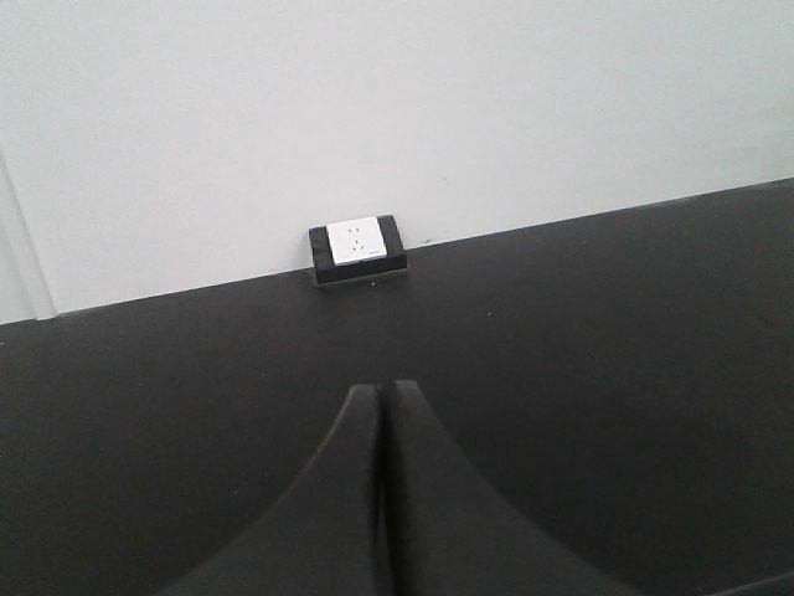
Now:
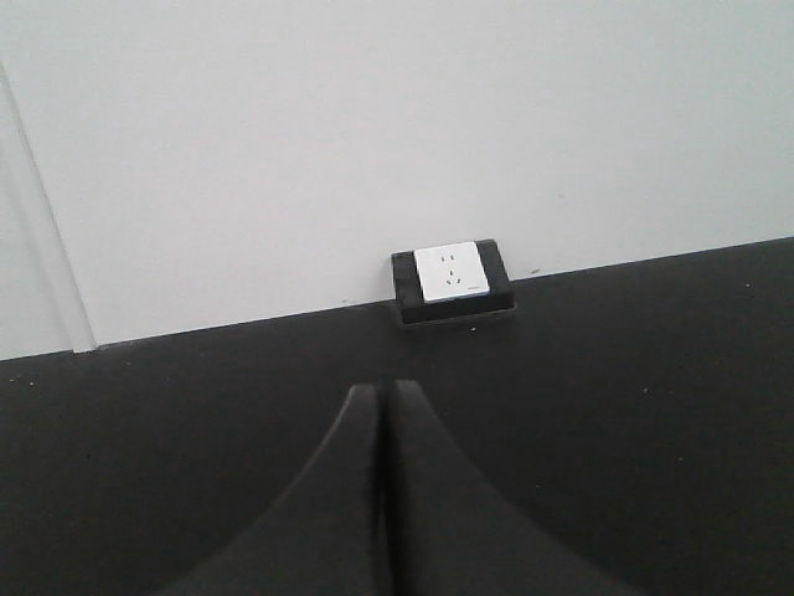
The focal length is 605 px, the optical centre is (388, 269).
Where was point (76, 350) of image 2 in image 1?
[39, 318]
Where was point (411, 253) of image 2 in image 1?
[324, 228]
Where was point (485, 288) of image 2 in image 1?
[383, 252]
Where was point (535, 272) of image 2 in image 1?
[427, 242]
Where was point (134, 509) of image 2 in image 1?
[101, 412]
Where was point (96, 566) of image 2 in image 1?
[74, 445]
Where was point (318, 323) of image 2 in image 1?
[248, 287]
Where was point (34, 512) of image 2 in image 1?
[19, 421]
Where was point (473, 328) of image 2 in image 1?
[373, 283]
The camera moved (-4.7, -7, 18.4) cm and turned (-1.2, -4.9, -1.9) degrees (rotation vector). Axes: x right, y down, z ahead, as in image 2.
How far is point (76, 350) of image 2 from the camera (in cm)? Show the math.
In image 1: (39, 318)
Lens distortion: small
Corrected for the turn = (39, 318) rotated by (1.2, 4.9, 1.9) degrees = (104, 293)
Shift in y = 293 - 350 = -57 px
Pixels from centre = 293 - 269 = 24 px
Depth = (focal length * move down - pixels from centre * move ahead) / shift = (605 * (-7) - 24 * 18.4) / (-57) = (-4235 - 441.6) / (-57) = -4676.6 / (-57) = 82.0 cm
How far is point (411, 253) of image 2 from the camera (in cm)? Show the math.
In image 1: (324, 228)
Lens distortion: small
Corrected for the turn = (324, 228) rotated by (1.2, 4.9, 1.9) degrees = (378, 214)
Shift in y = 214 - 253 = -39 px
Pixels from centre = 214 - 269 = -55 px
Depth = (focal length * move down - pixels from centre * move ahead) / shift = (605 * (-7) - (-55) * 18.4) / (-39) = (-4235 - (-1012)) / (-39) = -3223 / (-39) = 82.6 cm
